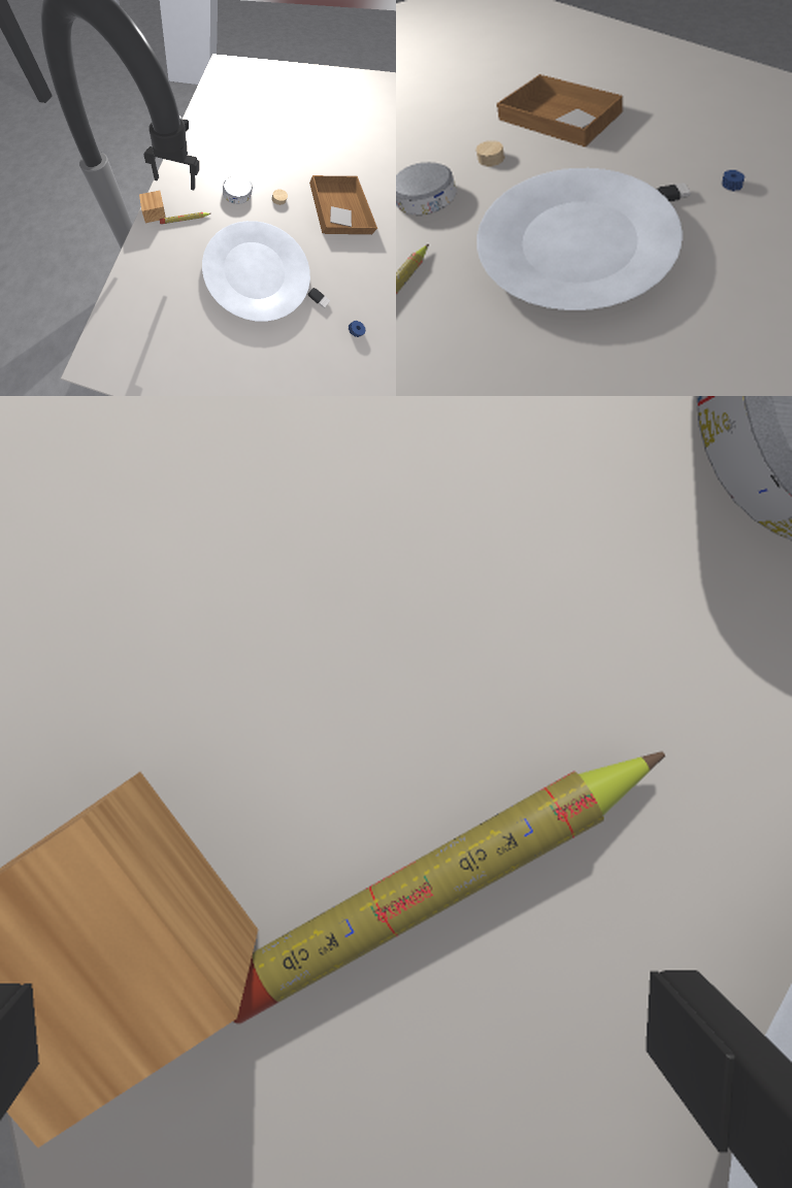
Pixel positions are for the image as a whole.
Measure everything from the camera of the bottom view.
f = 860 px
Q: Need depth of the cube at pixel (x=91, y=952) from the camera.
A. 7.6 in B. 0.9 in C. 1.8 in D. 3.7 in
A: A.
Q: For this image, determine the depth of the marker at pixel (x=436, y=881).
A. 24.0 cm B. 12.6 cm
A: A.
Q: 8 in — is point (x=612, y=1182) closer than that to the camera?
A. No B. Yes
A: A.
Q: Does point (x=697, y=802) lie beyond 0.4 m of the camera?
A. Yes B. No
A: B.
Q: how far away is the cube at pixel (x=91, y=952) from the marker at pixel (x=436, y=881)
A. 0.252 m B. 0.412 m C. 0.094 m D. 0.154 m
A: C.
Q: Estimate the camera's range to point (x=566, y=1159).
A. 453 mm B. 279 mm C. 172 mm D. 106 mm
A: B.
